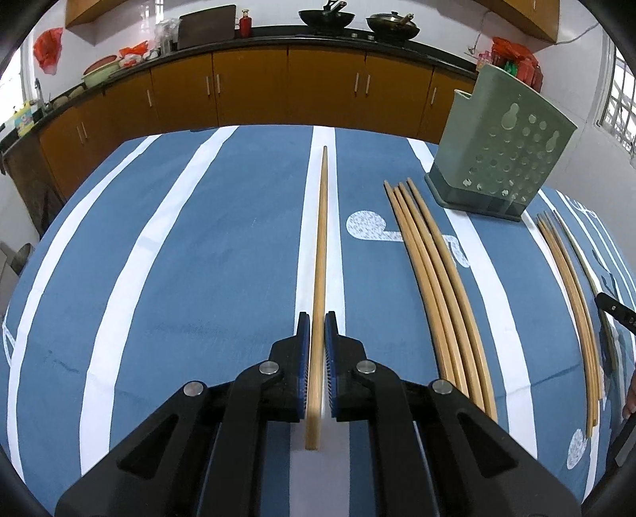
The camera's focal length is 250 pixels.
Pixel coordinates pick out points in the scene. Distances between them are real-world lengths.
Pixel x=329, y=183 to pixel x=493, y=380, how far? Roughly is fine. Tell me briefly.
The distance from pixel x=329, y=183 to pixel x=493, y=380 is 20 centimeters.
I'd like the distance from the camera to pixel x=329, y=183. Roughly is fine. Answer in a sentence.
In this image, the depth of pixel x=329, y=183 is roughly 21 centimeters.
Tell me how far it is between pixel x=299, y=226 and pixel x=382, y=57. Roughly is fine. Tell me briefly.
The distance separating pixel x=299, y=226 and pixel x=382, y=57 is roughly 124 centimeters.
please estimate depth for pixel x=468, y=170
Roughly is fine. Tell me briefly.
Pixel x=468, y=170 has a depth from the camera of 18 centimeters.
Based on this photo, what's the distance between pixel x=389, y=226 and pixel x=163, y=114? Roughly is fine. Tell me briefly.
distance from pixel x=389, y=226 to pixel x=163, y=114 is roughly 147 centimeters
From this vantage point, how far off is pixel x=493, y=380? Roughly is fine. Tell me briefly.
Pixel x=493, y=380 lies at roughly 11 centimeters from the camera.
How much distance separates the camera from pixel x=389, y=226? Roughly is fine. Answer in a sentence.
In this image, the depth of pixel x=389, y=226 is roughly 18 centimeters.
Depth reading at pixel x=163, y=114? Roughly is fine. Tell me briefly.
Pixel x=163, y=114 has a depth from the camera of 100 centimeters.
